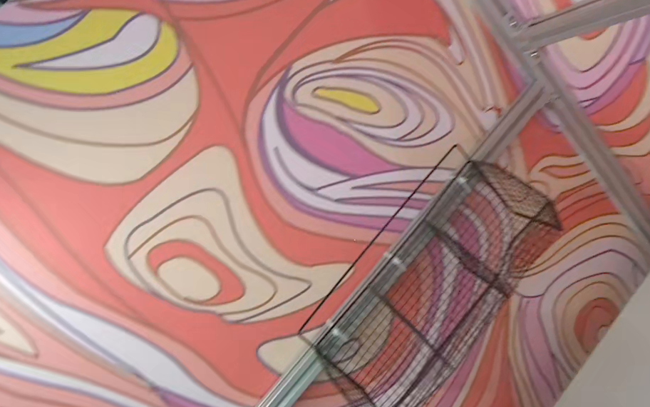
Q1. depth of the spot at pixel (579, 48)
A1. ~0.662 m.

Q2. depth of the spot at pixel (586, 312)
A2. ~0.828 m.

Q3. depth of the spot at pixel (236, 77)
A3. ~0.679 m.

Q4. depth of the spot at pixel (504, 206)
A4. ~0.761 m.

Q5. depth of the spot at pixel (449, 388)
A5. ~0.791 m.

